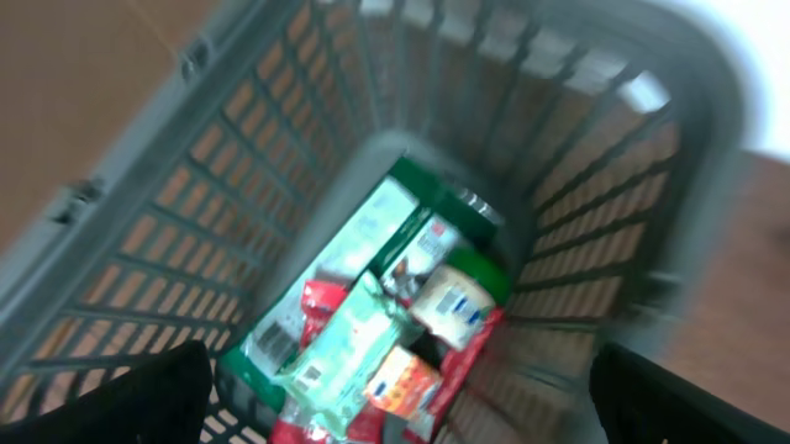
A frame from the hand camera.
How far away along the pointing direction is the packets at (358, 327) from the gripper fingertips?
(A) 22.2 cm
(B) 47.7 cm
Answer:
A
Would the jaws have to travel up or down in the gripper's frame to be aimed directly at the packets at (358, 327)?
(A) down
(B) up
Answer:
A
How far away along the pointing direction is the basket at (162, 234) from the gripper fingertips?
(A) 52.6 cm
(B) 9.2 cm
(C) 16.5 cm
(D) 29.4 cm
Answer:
C
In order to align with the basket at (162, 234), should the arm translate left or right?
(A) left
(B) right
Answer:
A
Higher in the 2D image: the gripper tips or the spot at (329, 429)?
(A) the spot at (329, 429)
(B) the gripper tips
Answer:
B
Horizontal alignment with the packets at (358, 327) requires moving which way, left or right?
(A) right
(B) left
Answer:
B
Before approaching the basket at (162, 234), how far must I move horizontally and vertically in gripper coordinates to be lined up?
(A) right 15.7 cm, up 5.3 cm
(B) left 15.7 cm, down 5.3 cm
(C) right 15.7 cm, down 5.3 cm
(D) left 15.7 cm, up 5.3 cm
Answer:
B
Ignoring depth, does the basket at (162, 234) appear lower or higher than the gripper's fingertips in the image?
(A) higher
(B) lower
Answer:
A
